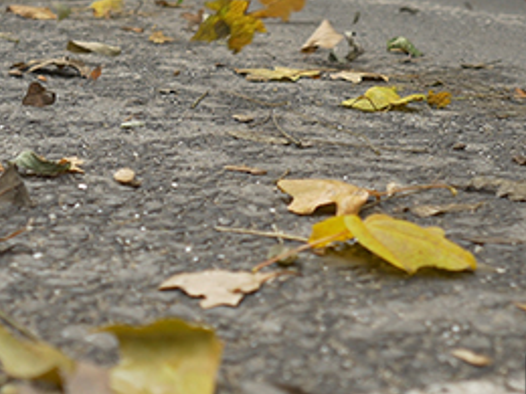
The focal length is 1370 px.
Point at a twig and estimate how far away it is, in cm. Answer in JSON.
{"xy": [266, 233], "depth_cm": 88.9}
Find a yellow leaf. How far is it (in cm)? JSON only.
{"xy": [395, 243], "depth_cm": 82.7}
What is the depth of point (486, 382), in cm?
70.7
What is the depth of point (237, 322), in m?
0.763
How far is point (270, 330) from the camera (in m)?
0.753
